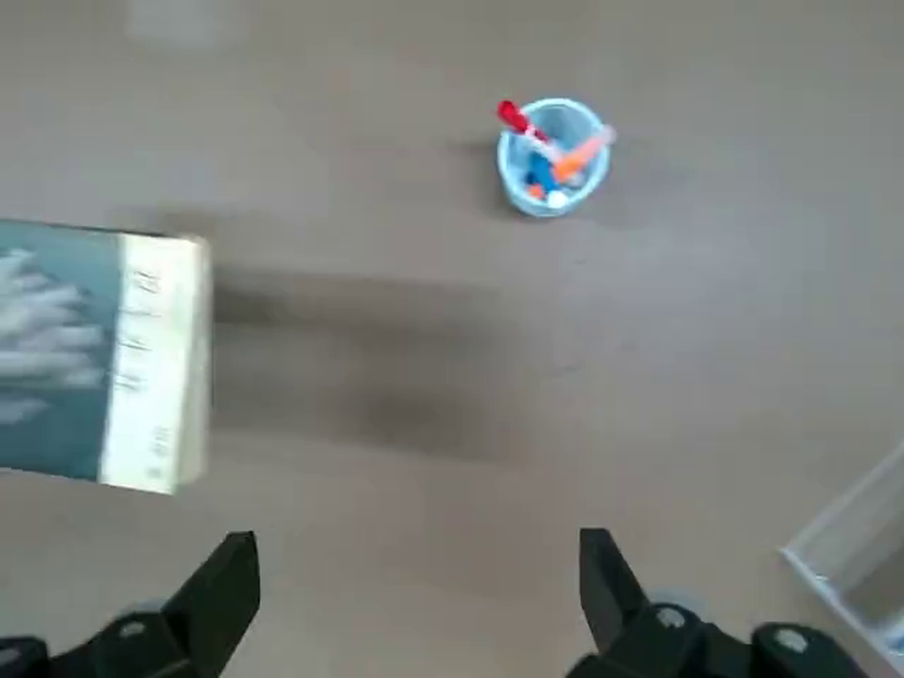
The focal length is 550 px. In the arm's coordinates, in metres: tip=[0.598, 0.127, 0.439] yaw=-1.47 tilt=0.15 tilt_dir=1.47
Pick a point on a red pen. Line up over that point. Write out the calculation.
Red pen: at (521, 120)
Spot straight below the gripper: (509, 357)
Error right in the picture ≈ 0.017 m
Error up in the picture ≈ 0.207 m
Picture right, in the arm's axes = (cos(yaw), sin(yaw)) = (cos(-1.47), sin(-1.47)) = (0.101, -0.995)
Picture up, in the arm's axes = (-sin(yaw), cos(yaw)) = (0.995, 0.101)
Move = error right × picture right + error up × picture up = 0.017 × (0.101, -0.995) + 0.207 × (0.995, 0.101) = (0.208, 0.004) m
New position = tip + move = (0.598, 0.127) + (0.208, 0.004) = (0.806, 0.131) m
Length of the move = √(0.208² + 0.004²) = 0.208 m
Lined up already (within 0.02 m)? 0.208 ≥ 0.02, so no
